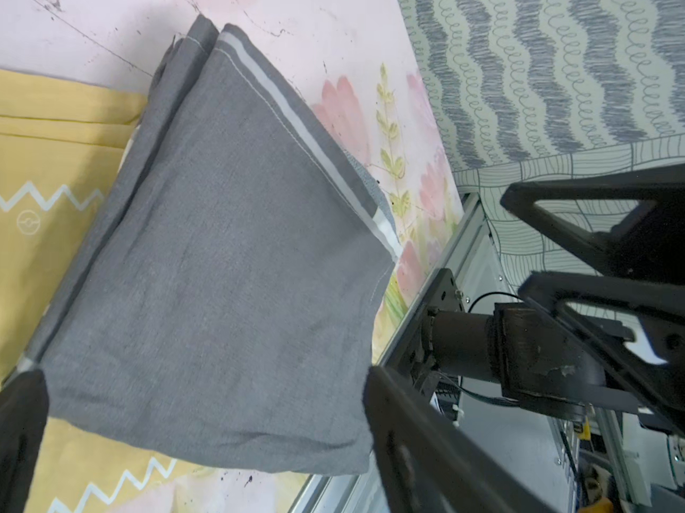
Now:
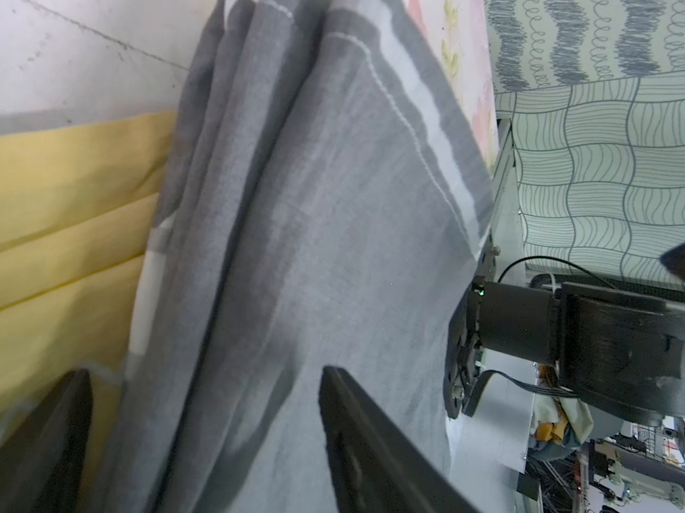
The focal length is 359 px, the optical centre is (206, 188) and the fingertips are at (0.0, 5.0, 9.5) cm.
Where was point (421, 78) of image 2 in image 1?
[266, 75]
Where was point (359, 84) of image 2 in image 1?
[225, 69]
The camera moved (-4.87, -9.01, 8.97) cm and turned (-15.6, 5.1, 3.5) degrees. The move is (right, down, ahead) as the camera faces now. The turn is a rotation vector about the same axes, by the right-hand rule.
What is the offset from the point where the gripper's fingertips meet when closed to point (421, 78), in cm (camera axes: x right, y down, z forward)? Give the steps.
Match in image 1: (266, 75)
Lens distortion: small
Corrected for the turn = (266, 75) rotated by (15.6, -5.1, -3.5) degrees = (228, -47)
Parallax in x = 228 − 421 = -193 px
Pixels from centre = 228 − 206 = 22 px
Depth = (focal length × move right − pixels from centre × move ahead) / parallax = (359 × (-4.87) − 22 × 8.97) / (-193) = (-1748.33 − 197.34) / (-193) = -1945.67 / (-193) = 10.1 cm
Right of the camera ≈ 6.1 cm
Down from the camera ≈ -2.9 cm
Offset = (right, down, depth) − fingertips = (6.1, -2.9, 10.1) − (0.0, 5.0, 9.5) = (6.1, -7.9, 0.6) cm
Between the fingers? no
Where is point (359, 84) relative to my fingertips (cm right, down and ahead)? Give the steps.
Match in image 1: (225, 69)
Lens distortion: small
Corrected for the turn = (225, 69) rotated by (15.6, -5.1, -3.5) degrees = (182, -54)
Parallax in x = 182 − 359 = -177 px
Pixels from centre = 182 − 206 = -24 px
Depth = (focal length × move right − pixels from centre × move ahead) / parallax = (359 × (-4.87) − (-24) × 8.97) / (-177) = (-1748.33 − (-215.28)) / (-177) = -1533.05 / (-177) = 8.7 cm
Right of the camera = (x − centre x) × depth / focal length = (359 − 206) × 8.7 / 359 = 3.7 cm
Down from the camera = (y − centre y) × depth / focal length = (84 − 188) × 8.7 / 359 = -2.5 cm
Offset = (right, down, depth) − fingertips = (3.7, -2.5, 8.7) − (0.0, 5.0, 9.5) = (3.7, -7.5, -0.8) cm
Between the fingers? no
